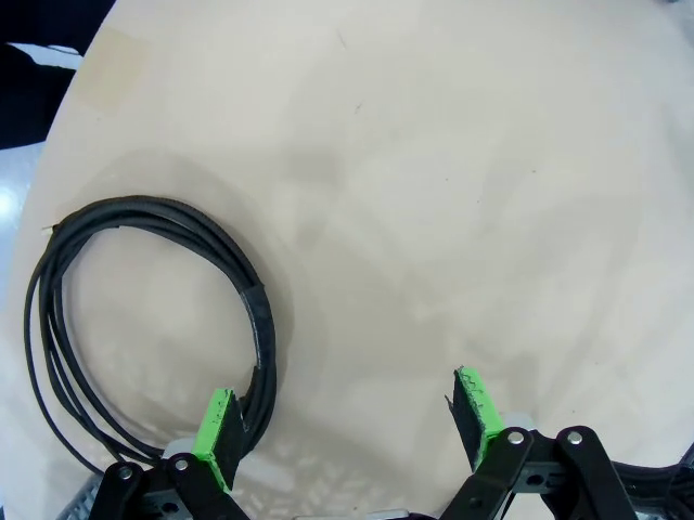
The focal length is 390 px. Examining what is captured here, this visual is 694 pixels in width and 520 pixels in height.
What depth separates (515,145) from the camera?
0.611ft

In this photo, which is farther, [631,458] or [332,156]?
[631,458]

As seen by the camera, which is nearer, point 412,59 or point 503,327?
point 412,59

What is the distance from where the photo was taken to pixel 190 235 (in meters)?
0.177

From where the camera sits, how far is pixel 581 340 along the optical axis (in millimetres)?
214

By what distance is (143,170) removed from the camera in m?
0.182

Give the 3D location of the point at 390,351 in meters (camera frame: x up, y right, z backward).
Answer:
(-0.047, 0.024, -0.209)

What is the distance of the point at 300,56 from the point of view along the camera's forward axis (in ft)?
0.567

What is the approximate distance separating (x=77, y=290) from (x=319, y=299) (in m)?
0.145

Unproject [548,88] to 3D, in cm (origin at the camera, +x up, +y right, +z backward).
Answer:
(9.7, 11.0, -17.9)

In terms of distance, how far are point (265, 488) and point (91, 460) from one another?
0.136 m

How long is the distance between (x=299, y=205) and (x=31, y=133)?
59.7cm

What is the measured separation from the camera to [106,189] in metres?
0.182

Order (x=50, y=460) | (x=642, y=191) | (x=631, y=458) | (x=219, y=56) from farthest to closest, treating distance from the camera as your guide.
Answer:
(x=631, y=458)
(x=50, y=460)
(x=642, y=191)
(x=219, y=56)

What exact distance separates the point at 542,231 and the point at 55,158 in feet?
0.917

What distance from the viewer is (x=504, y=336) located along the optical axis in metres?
0.210

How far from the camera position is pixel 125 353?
204mm

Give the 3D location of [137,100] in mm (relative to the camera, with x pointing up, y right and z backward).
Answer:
(87, -109, -173)

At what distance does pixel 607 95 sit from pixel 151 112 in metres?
0.257

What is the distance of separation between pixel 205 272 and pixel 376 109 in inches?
4.70

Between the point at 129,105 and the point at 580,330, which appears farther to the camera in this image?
the point at 580,330

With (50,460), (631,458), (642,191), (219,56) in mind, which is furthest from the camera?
(631,458)

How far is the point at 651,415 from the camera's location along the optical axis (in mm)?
236
